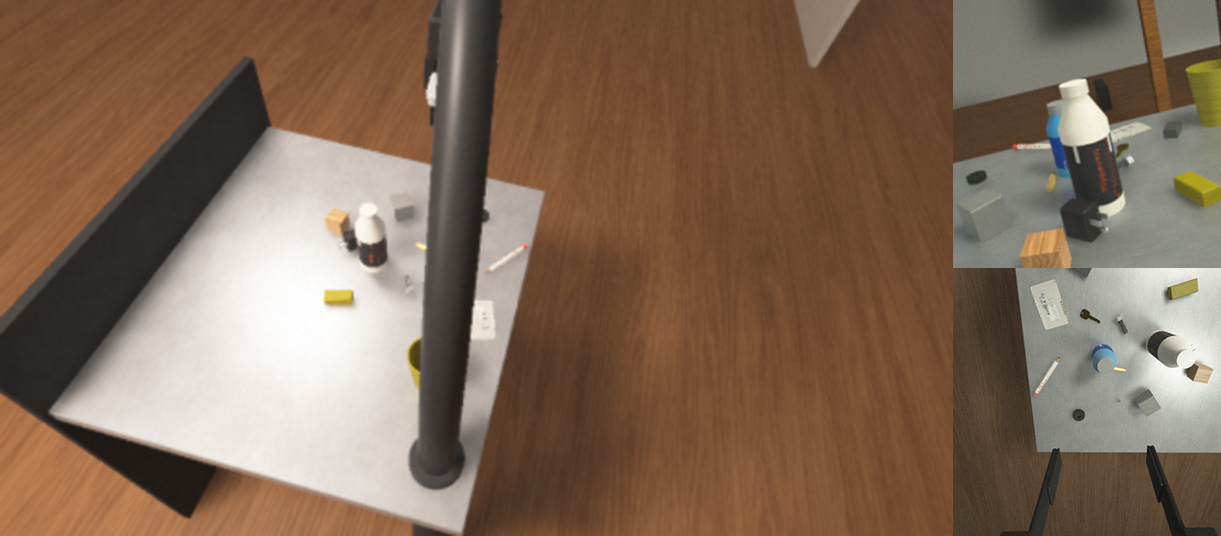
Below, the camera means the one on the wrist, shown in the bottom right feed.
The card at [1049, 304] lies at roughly 437 millimeters from the camera.
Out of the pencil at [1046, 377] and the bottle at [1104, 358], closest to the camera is the bottle.
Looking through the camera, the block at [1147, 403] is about 485 millimeters away.
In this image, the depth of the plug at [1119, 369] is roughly 484 millimeters.
